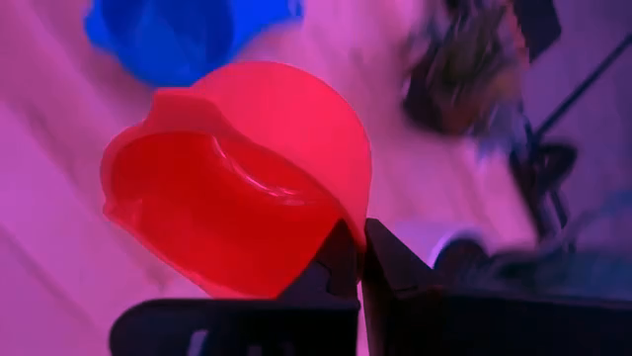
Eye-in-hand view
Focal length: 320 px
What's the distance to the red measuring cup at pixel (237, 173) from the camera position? Depth: 0.145m.
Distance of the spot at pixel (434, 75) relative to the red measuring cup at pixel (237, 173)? Looks like 0.189m.
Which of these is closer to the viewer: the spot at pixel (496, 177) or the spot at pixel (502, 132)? Pretty sure it's the spot at pixel (502, 132).
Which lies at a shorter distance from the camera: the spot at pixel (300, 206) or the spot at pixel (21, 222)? The spot at pixel (300, 206) is in front.
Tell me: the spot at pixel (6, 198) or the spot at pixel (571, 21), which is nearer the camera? That's the spot at pixel (6, 198).
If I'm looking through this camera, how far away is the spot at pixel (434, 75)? Maybe 0.257m.
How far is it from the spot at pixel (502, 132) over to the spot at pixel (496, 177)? Looks like 0.168m.
